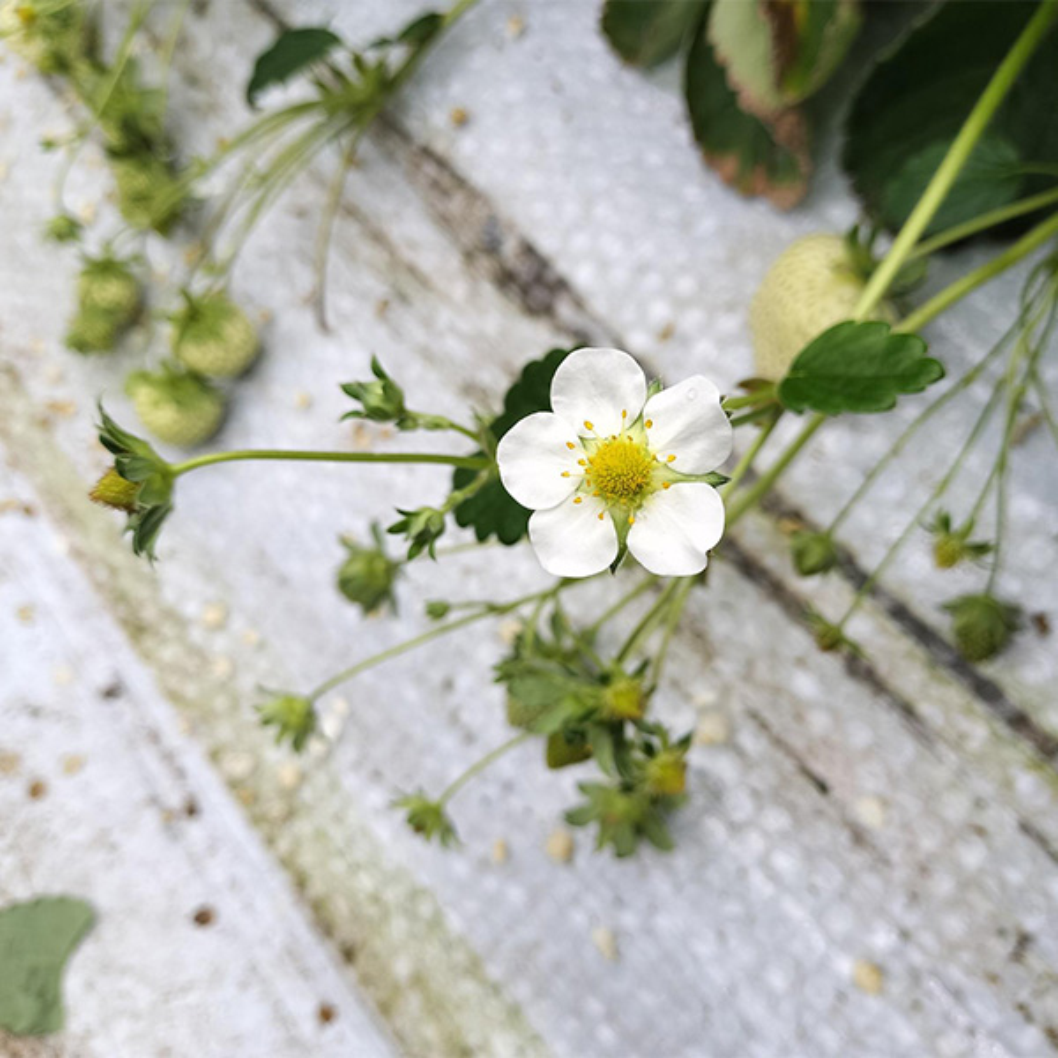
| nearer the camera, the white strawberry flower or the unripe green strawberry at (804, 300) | the white strawberry flower |
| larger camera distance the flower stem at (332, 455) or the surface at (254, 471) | the surface at (254, 471) |
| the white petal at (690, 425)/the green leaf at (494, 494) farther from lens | the green leaf |
